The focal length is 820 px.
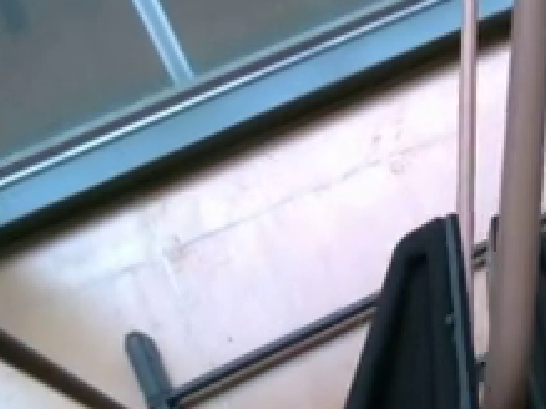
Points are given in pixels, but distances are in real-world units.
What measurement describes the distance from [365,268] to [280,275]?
0.15 metres

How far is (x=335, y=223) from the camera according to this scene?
1.44 meters

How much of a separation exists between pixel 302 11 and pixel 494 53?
1.202 ft

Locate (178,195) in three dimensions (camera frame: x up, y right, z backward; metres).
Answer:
(0.015, -0.165, -1.519)

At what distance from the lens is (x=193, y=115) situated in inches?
59.78

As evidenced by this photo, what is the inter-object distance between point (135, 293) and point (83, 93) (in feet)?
1.13

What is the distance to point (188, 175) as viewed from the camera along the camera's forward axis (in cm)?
153.7

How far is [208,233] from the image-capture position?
147.1 centimetres

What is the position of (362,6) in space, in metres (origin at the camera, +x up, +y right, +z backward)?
(0.364, 0.169, -1.518)

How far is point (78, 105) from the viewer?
1471 mm

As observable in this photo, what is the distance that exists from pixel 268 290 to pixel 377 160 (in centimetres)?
31.3

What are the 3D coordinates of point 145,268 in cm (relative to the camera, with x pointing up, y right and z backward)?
(-11.1, -21.5, -146.0)

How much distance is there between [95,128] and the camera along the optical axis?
4.961 ft

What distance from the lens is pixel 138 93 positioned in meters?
1.50

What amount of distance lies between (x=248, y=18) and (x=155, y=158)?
0.29m

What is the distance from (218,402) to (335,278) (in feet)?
0.93

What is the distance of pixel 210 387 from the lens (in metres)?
1.33

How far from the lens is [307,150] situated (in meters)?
1.52
